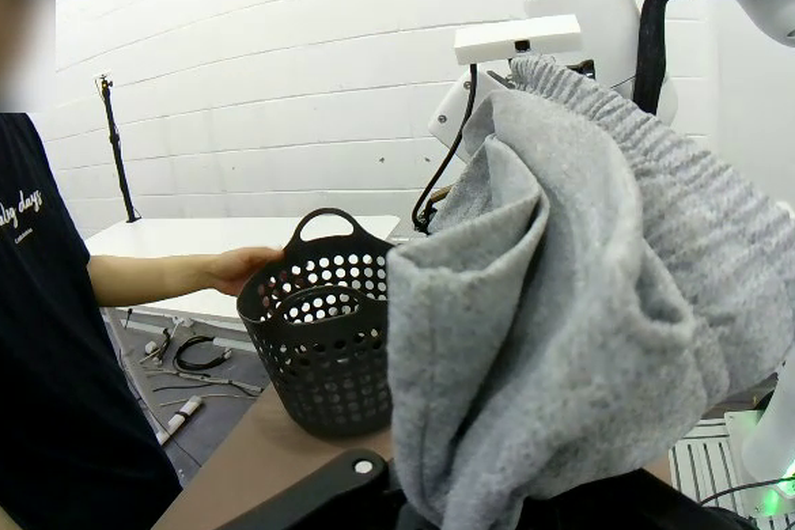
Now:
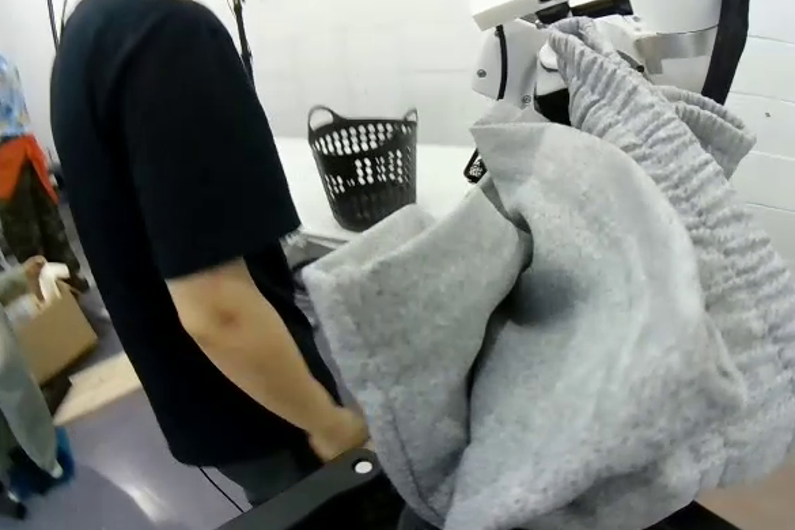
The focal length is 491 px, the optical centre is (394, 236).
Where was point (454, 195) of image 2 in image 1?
hidden
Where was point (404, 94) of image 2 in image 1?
[267, 170]
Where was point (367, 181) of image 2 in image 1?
hidden
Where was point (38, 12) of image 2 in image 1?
out of view
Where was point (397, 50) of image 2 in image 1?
[258, 128]
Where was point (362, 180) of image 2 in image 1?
hidden
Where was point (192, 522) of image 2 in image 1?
out of view
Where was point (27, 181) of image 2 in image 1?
out of view
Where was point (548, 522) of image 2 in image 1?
on the gripper
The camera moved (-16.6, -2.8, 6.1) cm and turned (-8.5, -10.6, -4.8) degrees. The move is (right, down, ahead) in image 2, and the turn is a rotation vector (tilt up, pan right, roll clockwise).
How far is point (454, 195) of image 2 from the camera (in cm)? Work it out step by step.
Match in image 1: hidden, so can't triangulate
Depth ≈ 114.9 cm
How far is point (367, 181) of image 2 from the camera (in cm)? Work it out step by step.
Match in image 1: hidden, so can't triangulate
Depth ≈ 101.3 cm
